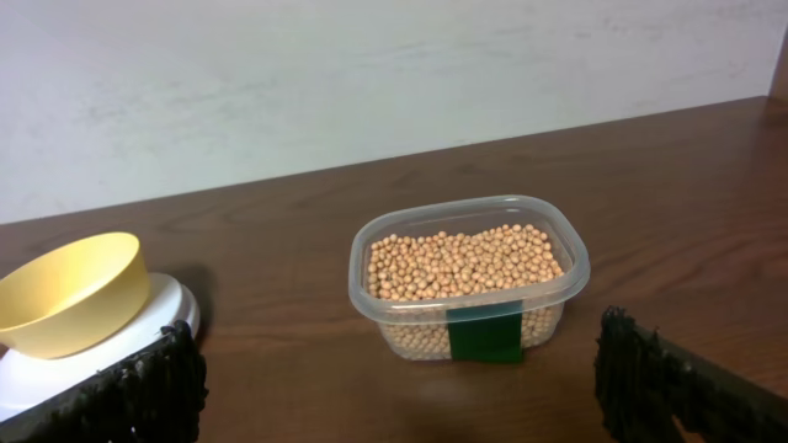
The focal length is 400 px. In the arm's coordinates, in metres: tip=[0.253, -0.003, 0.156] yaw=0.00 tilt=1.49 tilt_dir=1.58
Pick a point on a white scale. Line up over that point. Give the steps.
White scale: pixel (33, 377)
Spot straight below the gripper: below the picture
Offset right in the picture: about -0.290 m
Offset up in the picture: about 0.132 m
Picture right, in the arm's axes = (cos(yaw), sin(yaw)) = (cos(0.00), sin(0.00)) = (1.000, 0.000)
Picture up, in the arm's axes = (-sin(yaw), cos(yaw)) = (0.000, 1.000)
Move = offset right * picture right + offset up * picture up = -0.290 * (1.000, 0.000) + 0.132 * (0.000, 1.000) = (-0.290, 0.132) m
Goal = tip + move = (0.253, -0.003) + (-0.290, 0.132) = (-0.037, 0.129) m
Distance to move = sqrt((-0.290)^2 + 0.132^2) = 0.319 m
Lined up before moving (within 0.02 m)? 0.319 >= 0.02, so no
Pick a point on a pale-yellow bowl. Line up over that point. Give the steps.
Pale-yellow bowl: pixel (94, 275)
Spot straight below the gripper: below the picture
Offset right in the picture: about -0.299 m
Offset up in the picture: about 0.230 m
Picture right, in the arm's axes = (cos(yaw), sin(yaw)) = (cos(0.00), sin(0.00)) = (1.000, 0.000)
Picture up, in the arm's axes = (-sin(yaw), cos(yaw)) = (0.000, 1.000)
Move = offset right * picture right + offset up * picture up = -0.299 * (1.000, 0.000) + 0.230 * (0.000, 1.000) = (-0.299, 0.230) m
Goal = tip + move = (0.253, -0.003) + (-0.299, 0.230) = (-0.046, 0.227) m
Distance to move = sqrt((-0.299)^2 + 0.230^2) = 0.377 m
Lined up before moving (within 0.02 m)? 0.377 >= 0.02, so no
